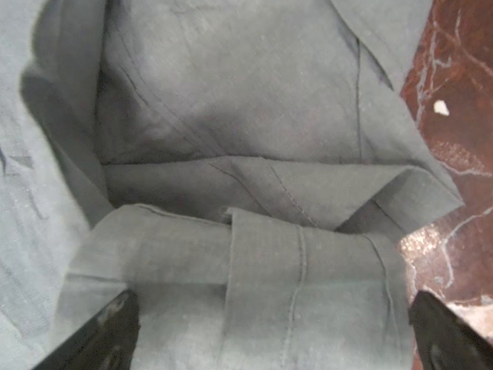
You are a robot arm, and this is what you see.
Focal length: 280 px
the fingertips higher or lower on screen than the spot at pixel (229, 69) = lower
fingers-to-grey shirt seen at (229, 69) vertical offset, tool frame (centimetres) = 5.9 up
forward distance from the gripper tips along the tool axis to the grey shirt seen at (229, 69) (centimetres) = 7.3
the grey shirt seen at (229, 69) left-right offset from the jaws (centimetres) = 1.8 left
